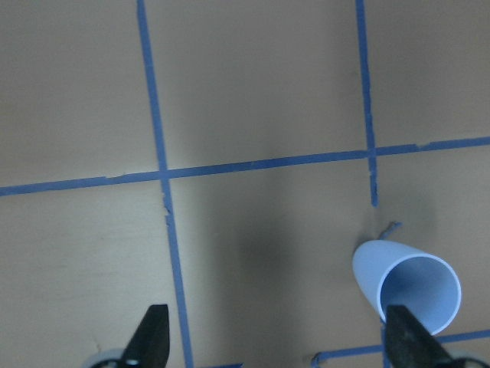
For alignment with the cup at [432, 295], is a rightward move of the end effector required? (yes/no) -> yes
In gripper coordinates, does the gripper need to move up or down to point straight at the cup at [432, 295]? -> To aim directly at the cup at [432, 295], the end effector must shift, in its own frame, down.
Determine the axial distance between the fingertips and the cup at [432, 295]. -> Counting only the direction the gripper points, the cup at [432, 295] is ahead of the jaw tips by 9.3 in.
